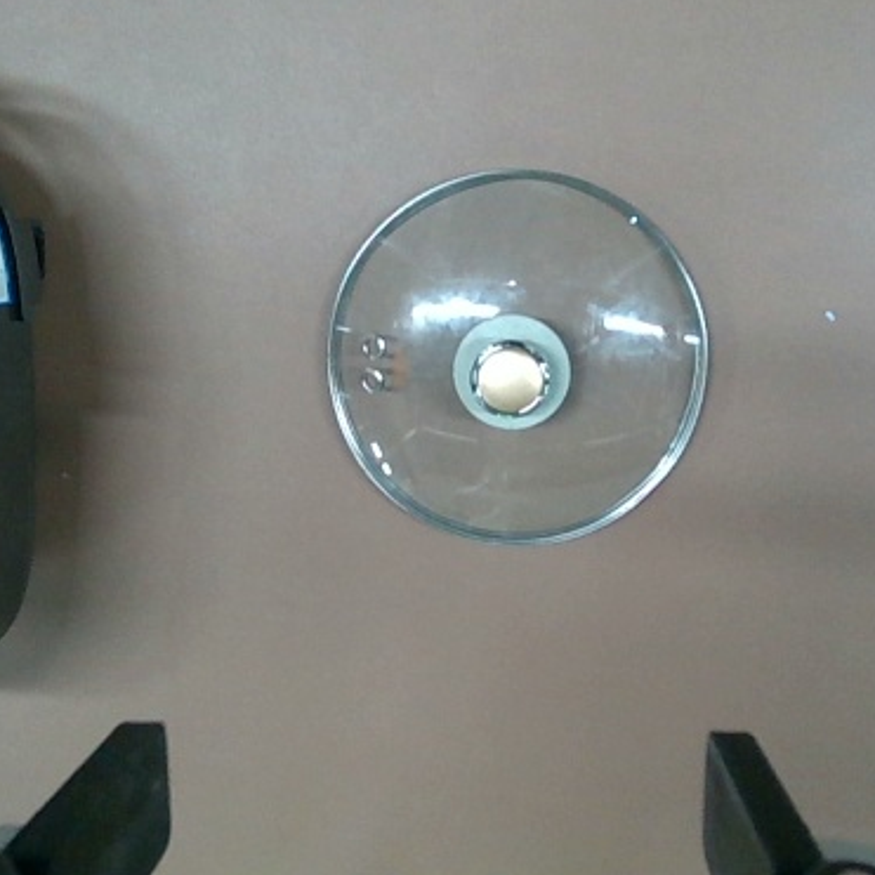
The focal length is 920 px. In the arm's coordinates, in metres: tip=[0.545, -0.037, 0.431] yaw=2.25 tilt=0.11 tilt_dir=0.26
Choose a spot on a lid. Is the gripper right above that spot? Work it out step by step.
Lid: at (522, 336)
Where the gripper would land: (506, 418)
Gap right in the image: about 0.010 m
Gap up in the image: about 0.049 m
Image right, in the arm's axes = (cos(yaw), sin(yaw)) = (cos(2.25), sin(2.25)) = (-0.628, 0.778)
Image up, in the arm's axes = (-sin(yaw), cos(yaw)) = (-0.778, -0.628)
Move = gap right * image right + gap up * image up = 0.010 * (-0.628, 0.778) + 0.049 * (-0.778, -0.628) = (-0.044, -0.023) m
New position = tip + move = (0.545, -0.037) + (-0.044, -0.023) = (0.501, -0.060) m
Distance to move = sqrt((-0.044)^2 + (-0.023)^2) = 0.050 m
Lined up (within 0.02 m)? 0.050 >= 0.02, so no
